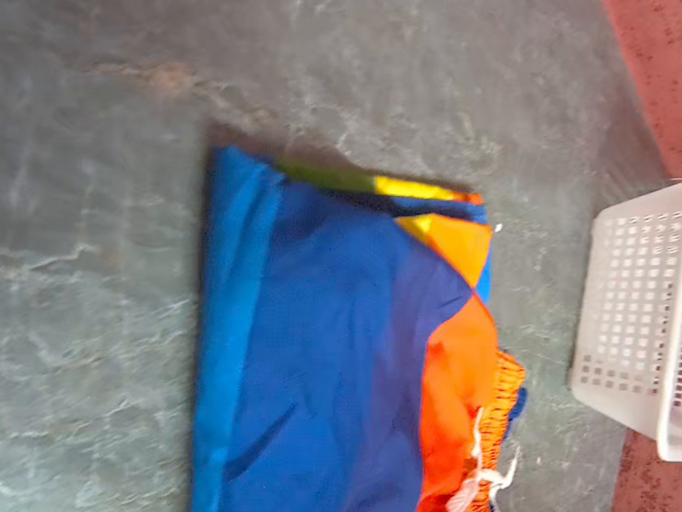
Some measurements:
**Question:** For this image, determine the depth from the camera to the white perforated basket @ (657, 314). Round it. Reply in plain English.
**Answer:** Measured from the camera, the white perforated basket @ (657, 314) is 44 cm away.

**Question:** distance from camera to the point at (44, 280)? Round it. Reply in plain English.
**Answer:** The point at (44, 280) has a depth from the camera of 19 cm.

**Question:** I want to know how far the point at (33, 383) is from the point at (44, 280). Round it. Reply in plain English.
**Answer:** Between the point at (33, 383) and the point at (44, 280), the distance is 3 cm.

